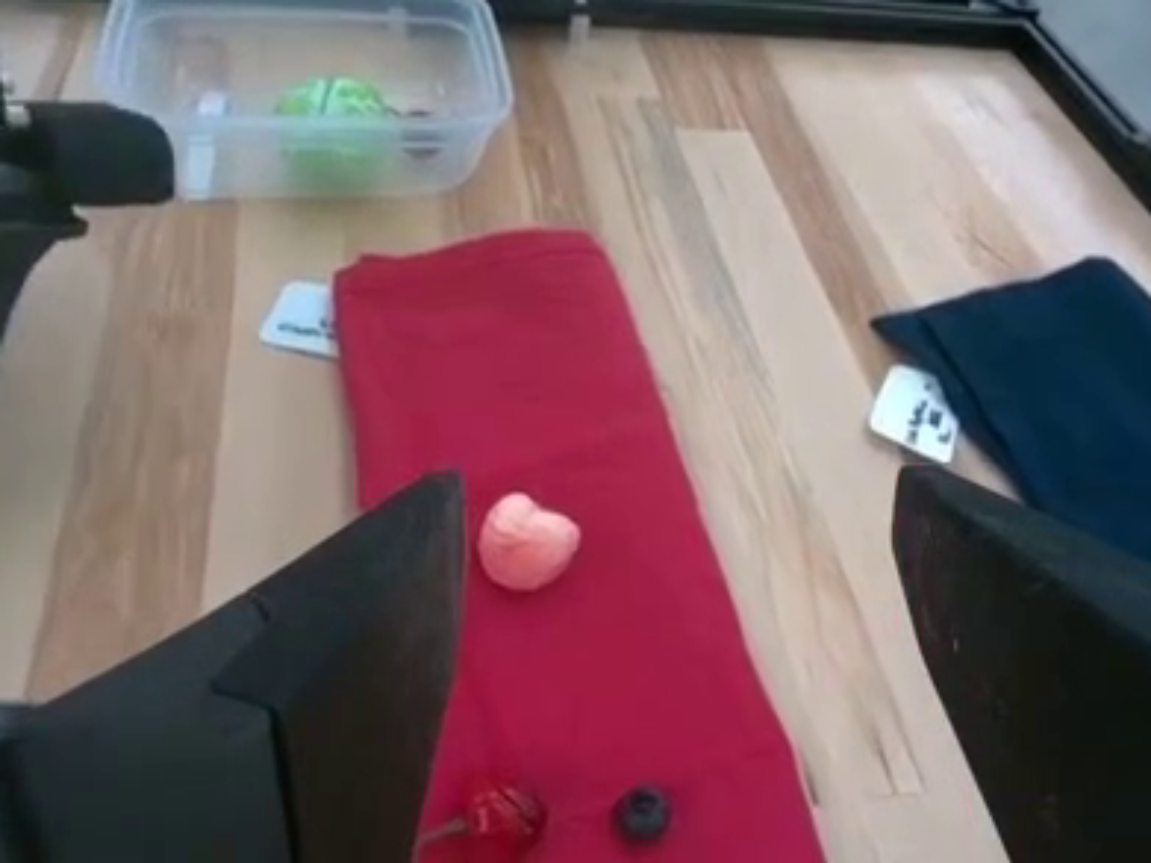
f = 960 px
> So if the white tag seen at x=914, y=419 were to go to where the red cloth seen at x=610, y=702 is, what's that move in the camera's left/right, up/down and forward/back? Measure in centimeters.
left 12.9, down 7.7, back 10.9
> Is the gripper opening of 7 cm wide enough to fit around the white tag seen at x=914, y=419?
Yes
